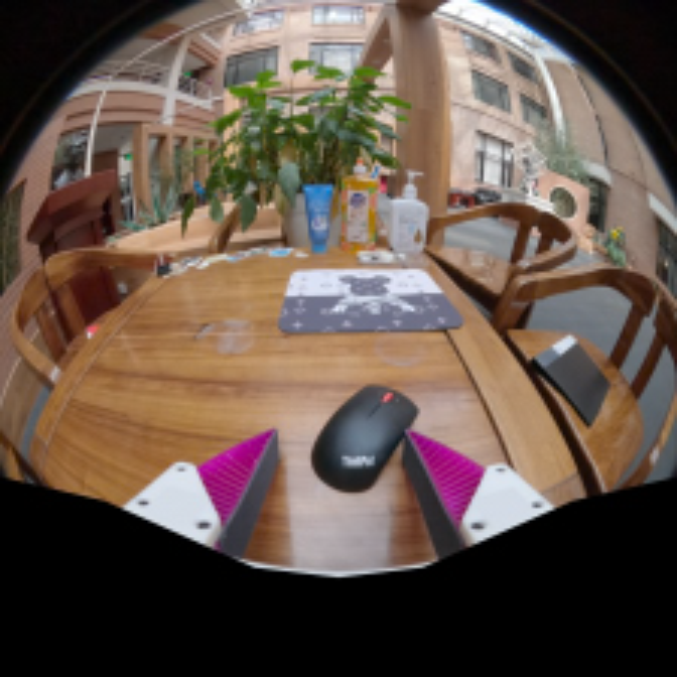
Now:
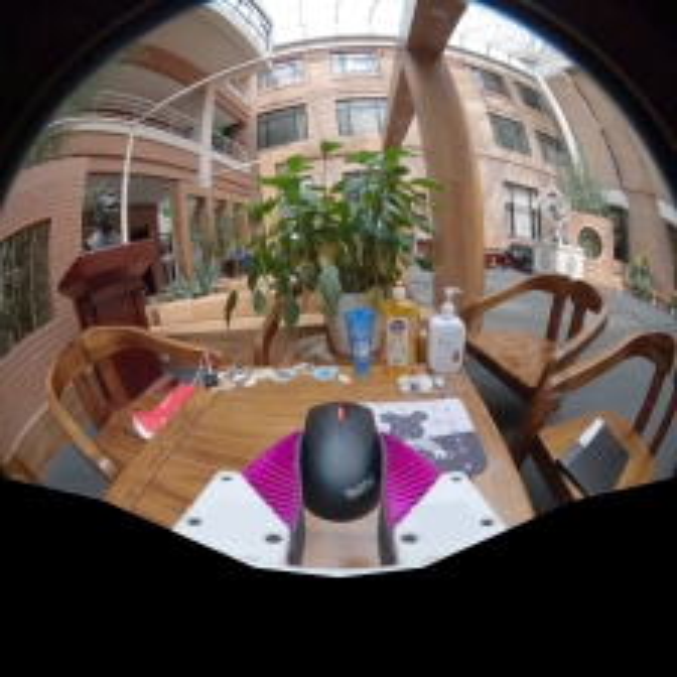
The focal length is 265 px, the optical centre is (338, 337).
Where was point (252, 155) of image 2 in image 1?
[216, 92]
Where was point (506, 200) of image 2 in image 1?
[477, 147]
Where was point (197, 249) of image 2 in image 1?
[156, 185]
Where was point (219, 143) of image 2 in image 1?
[185, 85]
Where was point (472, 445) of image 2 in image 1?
[443, 304]
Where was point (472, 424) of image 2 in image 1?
[440, 289]
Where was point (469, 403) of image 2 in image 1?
[435, 275]
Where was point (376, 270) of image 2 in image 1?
[336, 173]
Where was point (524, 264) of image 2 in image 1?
hidden
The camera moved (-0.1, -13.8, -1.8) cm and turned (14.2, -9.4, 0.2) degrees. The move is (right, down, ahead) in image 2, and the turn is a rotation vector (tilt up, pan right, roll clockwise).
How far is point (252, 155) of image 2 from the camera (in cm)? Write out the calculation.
Match in image 1: (216, 92)
Lens distortion: too large to triangulate
Depth ≈ 590.7 cm
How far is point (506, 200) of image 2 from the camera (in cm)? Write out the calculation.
Match in image 1: (477, 147)
Lens distortion: too large to triangulate
Depth ≈ 519.4 cm
